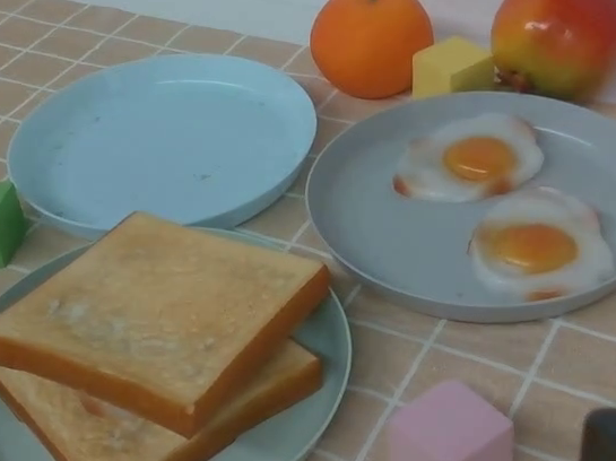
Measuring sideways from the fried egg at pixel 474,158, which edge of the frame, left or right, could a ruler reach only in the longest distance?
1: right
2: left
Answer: 2
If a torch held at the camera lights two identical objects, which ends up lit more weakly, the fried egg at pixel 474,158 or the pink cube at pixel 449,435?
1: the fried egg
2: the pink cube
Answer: 1
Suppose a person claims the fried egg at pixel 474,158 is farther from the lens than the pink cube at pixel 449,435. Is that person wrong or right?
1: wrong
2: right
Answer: 2
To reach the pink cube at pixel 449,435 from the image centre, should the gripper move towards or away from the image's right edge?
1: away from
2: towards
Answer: 2
